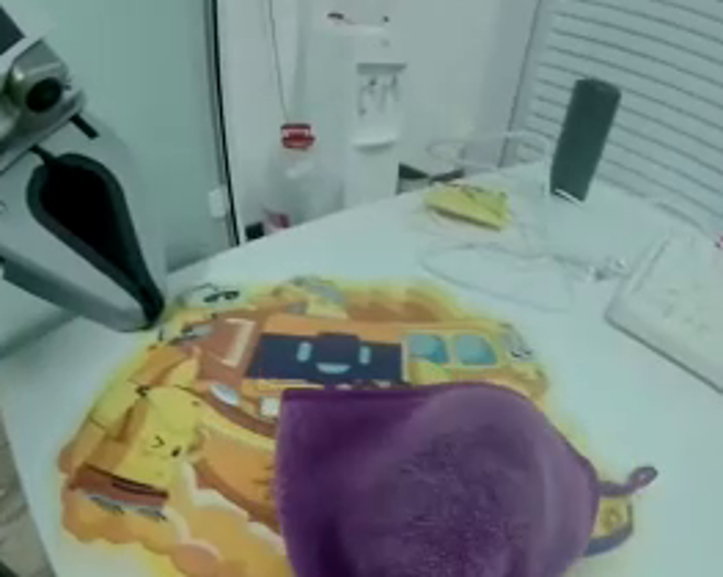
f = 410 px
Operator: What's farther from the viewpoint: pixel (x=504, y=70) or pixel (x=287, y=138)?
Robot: Pixel (x=287, y=138).
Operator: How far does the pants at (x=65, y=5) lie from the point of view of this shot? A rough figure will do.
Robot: Can't see any pants.
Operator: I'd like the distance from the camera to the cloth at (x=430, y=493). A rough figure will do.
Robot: Roughly 10 centimetres.
